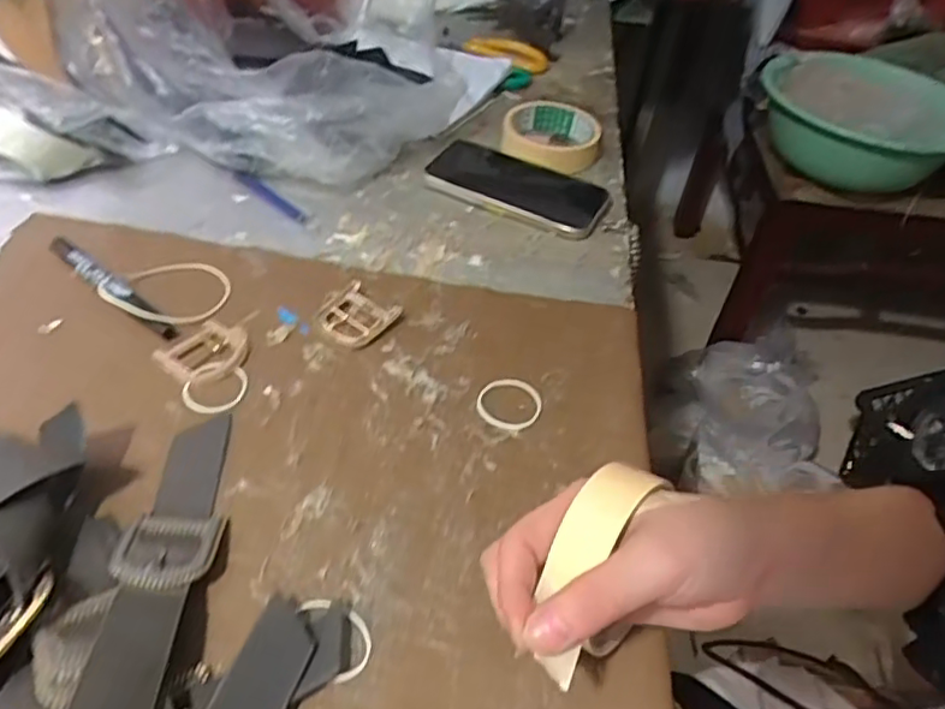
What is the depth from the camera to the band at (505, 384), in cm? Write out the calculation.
Opposite edges: (475, 405), (542, 405)
Real size across the line of sight ≈ 4.3 cm
Size in the image = 542 - 475 = 67 px
Focal length ≈ 700 px
Depth = focal length · real size / size in the image = 700 · 4.3 / 67 = 44.9 cm
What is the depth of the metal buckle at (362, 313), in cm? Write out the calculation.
Opposite edges: (329, 297), (384, 332)
Real size across the line of sight ≈ 4.6 cm
Size in the image = √((384 - 329)² + (332 - 297)²) = 65 px
Depth = focal length · real size / size in the image = 700 · 4.6 / 65 = 49.5 cm
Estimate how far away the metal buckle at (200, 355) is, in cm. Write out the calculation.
Opposite edges: (168, 373), (245, 329)
Real size across the line of sight ≈ 5.9 cm
Size in the image = √((245 - 168)² + (373 - 329)²) = 89 px
Depth = focal length · real size / size in the image = 700 · 5.9 / 89 = 46.4 cm
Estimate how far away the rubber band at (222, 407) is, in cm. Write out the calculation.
Opposite edges: (182, 403), (248, 383)
Real size across the line of sight ≈ 4.4 cm
Size in the image = √((248 - 182)² + (403 - 383)²) = 69 px
Depth = focal length · real size / size in the image = 700 · 4.4 / 69 = 44.6 cm
